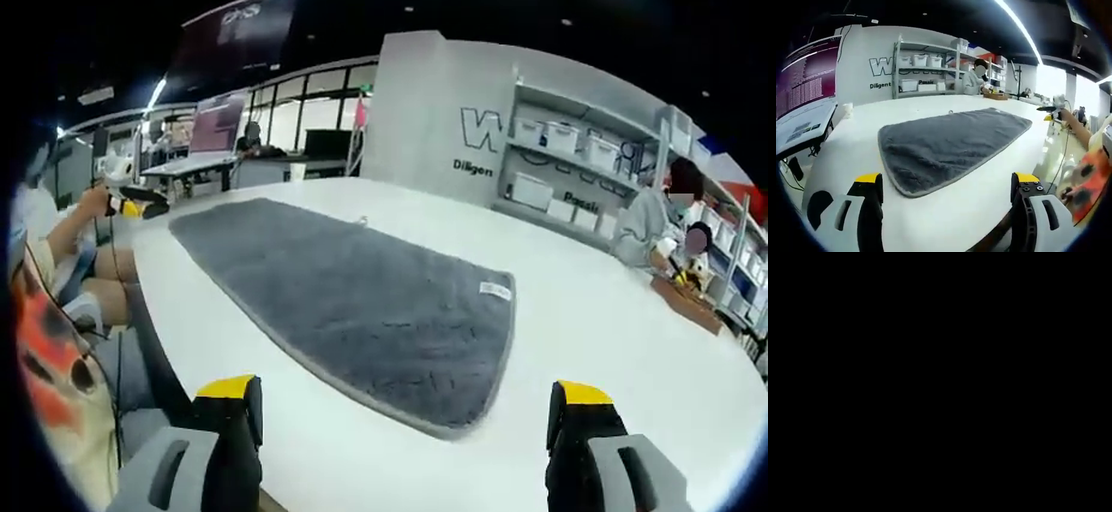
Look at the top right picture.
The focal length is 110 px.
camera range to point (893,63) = 2183 mm
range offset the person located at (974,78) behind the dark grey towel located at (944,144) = 1373 mm
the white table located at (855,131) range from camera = 330 mm
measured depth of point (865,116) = 507 mm
